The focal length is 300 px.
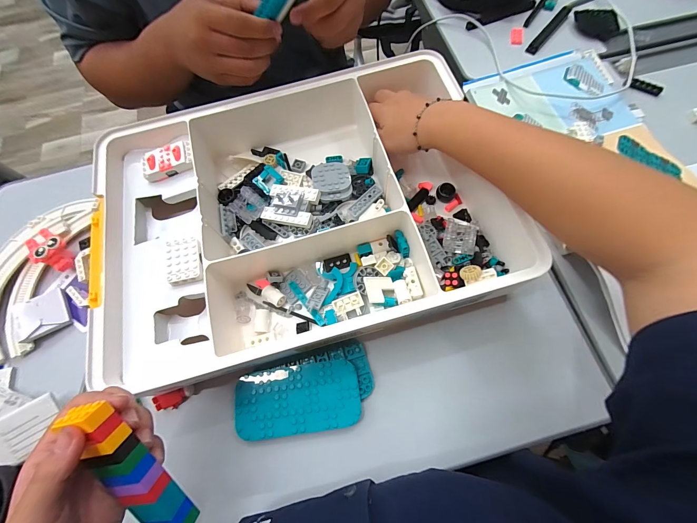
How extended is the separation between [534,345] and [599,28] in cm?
53.4

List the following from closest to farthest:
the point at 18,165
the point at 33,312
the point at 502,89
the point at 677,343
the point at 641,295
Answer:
the point at 677,343, the point at 641,295, the point at 33,312, the point at 502,89, the point at 18,165

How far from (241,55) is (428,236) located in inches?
11.36

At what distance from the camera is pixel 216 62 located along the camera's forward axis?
13.16 inches

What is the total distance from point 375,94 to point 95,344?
40.1 centimetres

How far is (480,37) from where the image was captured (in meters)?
0.488

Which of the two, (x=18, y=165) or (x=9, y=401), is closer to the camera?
(x=9, y=401)

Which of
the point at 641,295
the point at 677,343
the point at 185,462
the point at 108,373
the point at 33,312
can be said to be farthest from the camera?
the point at 33,312

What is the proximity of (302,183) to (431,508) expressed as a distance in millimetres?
349

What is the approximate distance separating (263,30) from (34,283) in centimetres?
41.2

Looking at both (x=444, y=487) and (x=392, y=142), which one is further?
(x=392, y=142)

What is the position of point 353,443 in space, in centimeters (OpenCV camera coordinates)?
(0.5, 18.1, 29.5)

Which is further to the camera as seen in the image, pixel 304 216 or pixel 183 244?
pixel 304 216

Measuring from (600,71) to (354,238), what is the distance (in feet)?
1.502

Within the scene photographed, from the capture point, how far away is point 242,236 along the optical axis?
0.361 meters

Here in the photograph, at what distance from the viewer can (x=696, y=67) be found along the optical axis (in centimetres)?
45.0

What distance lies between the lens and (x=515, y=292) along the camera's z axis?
34.0 centimetres

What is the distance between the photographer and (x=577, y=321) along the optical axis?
327 millimetres

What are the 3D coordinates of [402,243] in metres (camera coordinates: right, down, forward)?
(0.059, -0.019, 0.327)

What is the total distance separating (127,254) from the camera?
314 millimetres

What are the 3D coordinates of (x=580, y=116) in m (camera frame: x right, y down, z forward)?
(0.324, -0.202, 0.413)

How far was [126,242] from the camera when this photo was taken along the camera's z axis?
322 mm

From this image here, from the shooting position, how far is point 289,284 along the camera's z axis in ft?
1.113
